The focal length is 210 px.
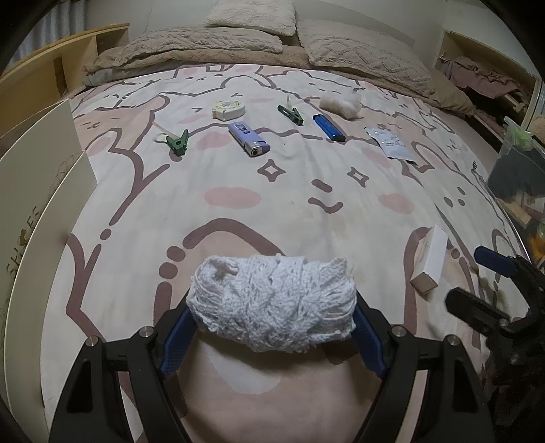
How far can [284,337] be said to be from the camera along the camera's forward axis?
7.8cm

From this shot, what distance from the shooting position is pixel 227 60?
0.545 m

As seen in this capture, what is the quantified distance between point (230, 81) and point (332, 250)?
46.8 cm

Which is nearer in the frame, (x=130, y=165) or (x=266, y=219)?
(x=266, y=219)

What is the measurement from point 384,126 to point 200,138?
355 millimetres

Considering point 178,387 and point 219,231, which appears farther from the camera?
point 219,231

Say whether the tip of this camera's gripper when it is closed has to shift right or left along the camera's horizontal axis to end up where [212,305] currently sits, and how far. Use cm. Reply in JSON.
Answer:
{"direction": "left", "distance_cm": 2.6}

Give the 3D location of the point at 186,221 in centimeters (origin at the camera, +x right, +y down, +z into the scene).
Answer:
(-6.7, -1.0, 15.8)

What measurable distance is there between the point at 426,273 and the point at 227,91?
0.444m

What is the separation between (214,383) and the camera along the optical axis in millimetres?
93

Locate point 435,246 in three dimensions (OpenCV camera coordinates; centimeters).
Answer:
(14.2, 1.1, 13.9)

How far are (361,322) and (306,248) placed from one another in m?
0.076

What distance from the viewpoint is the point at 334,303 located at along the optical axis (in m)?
0.083

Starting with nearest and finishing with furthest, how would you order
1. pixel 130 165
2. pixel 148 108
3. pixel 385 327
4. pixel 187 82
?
1. pixel 385 327
2. pixel 130 165
3. pixel 148 108
4. pixel 187 82

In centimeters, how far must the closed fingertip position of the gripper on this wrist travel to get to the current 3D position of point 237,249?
3.7

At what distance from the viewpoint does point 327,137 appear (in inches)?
10.46

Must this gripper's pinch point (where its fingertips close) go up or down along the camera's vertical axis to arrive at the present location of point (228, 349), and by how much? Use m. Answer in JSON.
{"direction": "down", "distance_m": 0.031}

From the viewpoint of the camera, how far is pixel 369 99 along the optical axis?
43.8 cm

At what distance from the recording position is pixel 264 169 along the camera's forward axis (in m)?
0.202

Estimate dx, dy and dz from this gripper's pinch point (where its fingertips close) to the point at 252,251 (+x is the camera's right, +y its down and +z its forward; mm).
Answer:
(-12, -23, 16)

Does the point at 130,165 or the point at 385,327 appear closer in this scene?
the point at 385,327

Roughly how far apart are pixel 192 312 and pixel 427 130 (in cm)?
63.8

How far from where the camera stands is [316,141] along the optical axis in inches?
9.85

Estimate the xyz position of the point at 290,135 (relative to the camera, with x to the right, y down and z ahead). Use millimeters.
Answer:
(26, -128, 249)

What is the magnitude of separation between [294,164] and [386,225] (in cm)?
11.1

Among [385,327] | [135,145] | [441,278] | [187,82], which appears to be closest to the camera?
[385,327]

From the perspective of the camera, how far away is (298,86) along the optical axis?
0.414m
